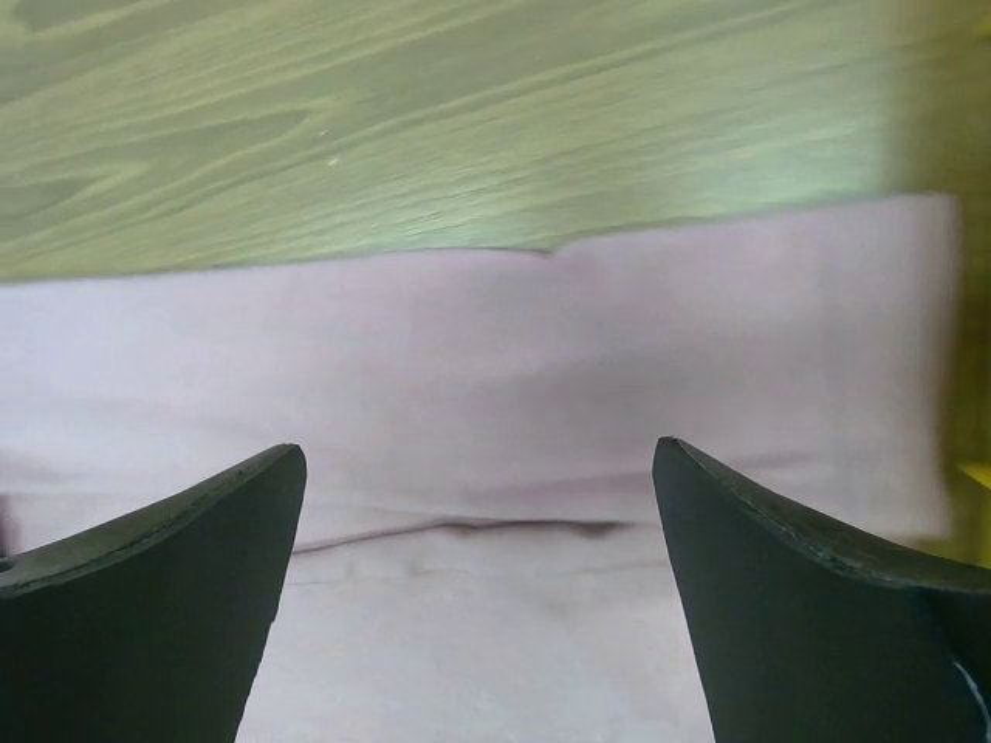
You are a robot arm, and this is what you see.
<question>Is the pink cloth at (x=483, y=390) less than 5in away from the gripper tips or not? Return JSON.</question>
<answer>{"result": true}</answer>
